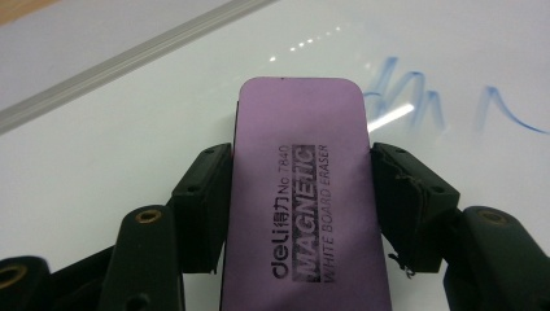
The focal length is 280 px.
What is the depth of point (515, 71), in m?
0.142
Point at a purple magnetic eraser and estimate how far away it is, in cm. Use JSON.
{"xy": [304, 254], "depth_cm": 7.8}
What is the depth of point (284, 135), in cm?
9.5
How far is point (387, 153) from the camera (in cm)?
8.6
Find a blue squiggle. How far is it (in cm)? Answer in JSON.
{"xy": [492, 96], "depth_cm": 13.8}
